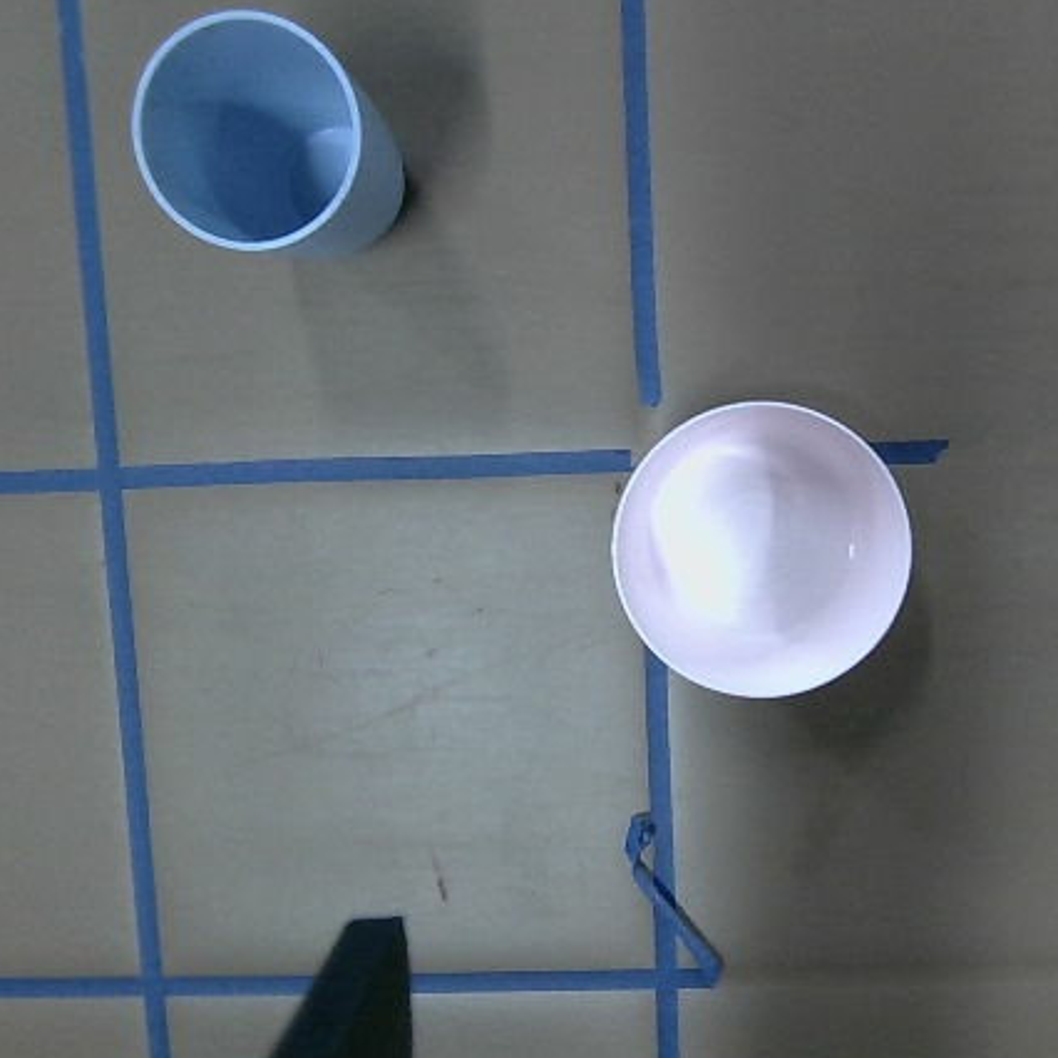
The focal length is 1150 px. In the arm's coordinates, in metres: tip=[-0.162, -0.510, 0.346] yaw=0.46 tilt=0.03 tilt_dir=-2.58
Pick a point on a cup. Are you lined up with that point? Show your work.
Cup: at (264, 150)
Going straight down, the gripper lands at: (728, 559)
Offset right in the image ≈ -0.189 m
Offset up in the image ≈ 0.172 m
Image right, in the arm's axes = (cos(yaw), sin(yaw)) = (cos(0.46), sin(0.46)) = (0.896, 0.444)
Image up, in the arm's axes = (-sin(yaw), cos(yaw)) = (-0.444, 0.896)
Move = offset right × image right + offset up × image up = -0.189 × (0.896, 0.444) + 0.172 × (-0.444, 0.896) = (-0.246, 0.070) m
Goal = tip + move = (-0.162, -0.510) + (-0.246, 0.070) = (-0.408, -0.440) m
Length of the move = √((-0.246)² + 0.070²) = 0.256 m
Lined up (within 0.02 m)? 0.256 ≥ 0.02, so no
